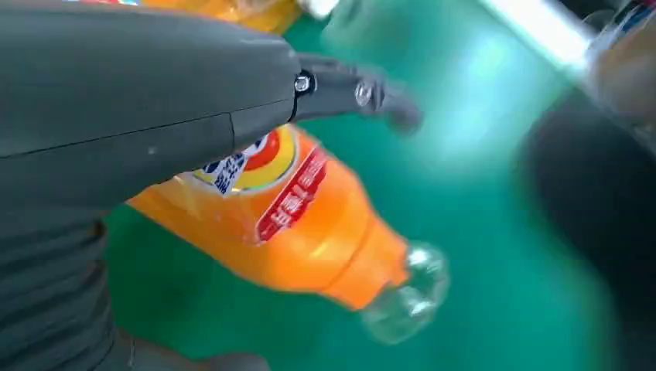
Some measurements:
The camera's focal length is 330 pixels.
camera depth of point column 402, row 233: 26.5 cm.
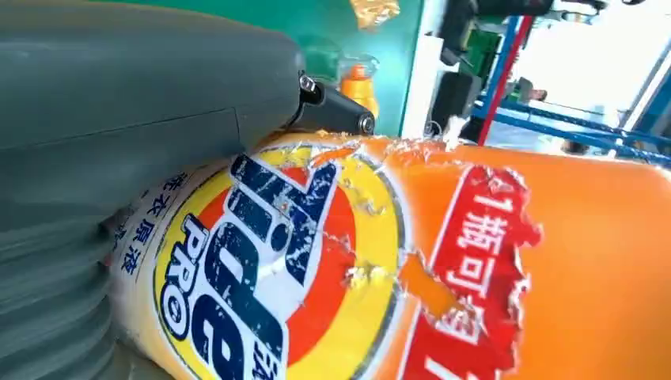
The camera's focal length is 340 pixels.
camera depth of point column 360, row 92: 50.3 cm.
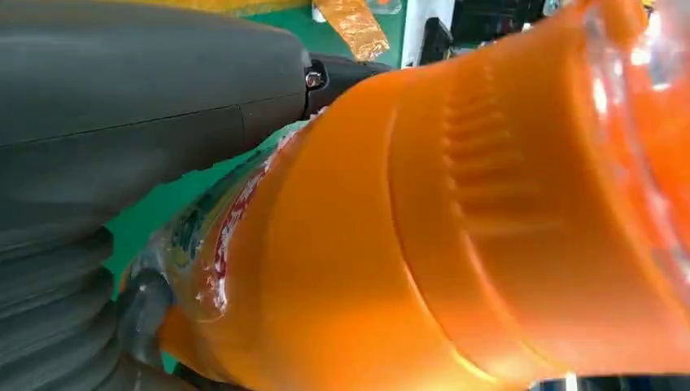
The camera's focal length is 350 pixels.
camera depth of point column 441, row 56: 101.0 cm.
